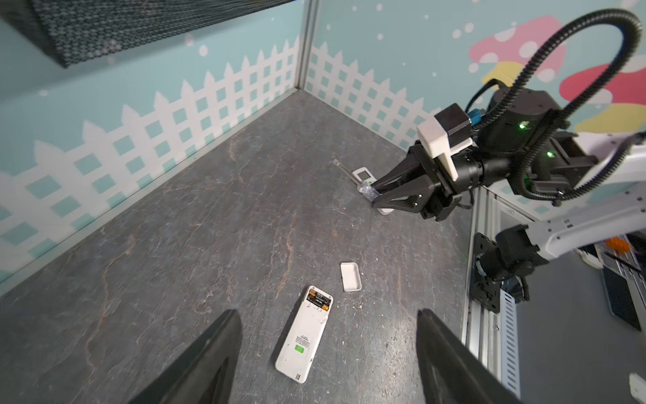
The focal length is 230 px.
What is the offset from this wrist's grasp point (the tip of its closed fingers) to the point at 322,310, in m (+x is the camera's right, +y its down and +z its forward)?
(-0.008, 0.149, 0.327)

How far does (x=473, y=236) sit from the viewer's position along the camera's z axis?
64.4 centimetres

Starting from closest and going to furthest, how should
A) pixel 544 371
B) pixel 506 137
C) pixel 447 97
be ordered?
pixel 506 137, pixel 544 371, pixel 447 97

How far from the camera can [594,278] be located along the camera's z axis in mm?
668

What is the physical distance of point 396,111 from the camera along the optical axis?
770 mm

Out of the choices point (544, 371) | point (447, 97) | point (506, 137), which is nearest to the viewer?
point (506, 137)

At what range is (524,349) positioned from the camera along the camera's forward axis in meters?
0.49

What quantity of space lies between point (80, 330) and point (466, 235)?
0.82m

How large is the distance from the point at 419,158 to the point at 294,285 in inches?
12.55

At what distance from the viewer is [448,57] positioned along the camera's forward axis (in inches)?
24.10

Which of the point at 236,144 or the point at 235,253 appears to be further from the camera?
the point at 236,144

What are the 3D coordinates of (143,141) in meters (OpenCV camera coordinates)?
(-0.370, -0.101, 0.454)

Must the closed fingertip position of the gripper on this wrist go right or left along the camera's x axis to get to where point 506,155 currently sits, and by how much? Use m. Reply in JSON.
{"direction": "right", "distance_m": 0.238}

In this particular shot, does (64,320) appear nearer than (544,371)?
Yes

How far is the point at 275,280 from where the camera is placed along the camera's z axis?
444mm

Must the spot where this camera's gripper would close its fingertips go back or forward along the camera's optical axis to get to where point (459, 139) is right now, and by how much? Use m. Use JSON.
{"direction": "forward", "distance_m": 0.147}

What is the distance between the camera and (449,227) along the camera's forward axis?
2.107ft

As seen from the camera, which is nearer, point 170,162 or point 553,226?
point 553,226

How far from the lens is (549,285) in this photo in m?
0.61

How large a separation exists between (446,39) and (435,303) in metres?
0.62

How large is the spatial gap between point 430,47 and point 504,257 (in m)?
0.54

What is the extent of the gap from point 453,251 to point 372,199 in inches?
16.28

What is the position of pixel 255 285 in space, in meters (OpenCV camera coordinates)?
(-0.136, 0.161, 0.430)

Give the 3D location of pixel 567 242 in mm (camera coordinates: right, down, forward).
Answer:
(464, 85, 436)

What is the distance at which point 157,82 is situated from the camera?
42.4cm

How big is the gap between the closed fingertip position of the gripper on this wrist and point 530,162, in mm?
335

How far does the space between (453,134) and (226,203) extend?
0.46 metres
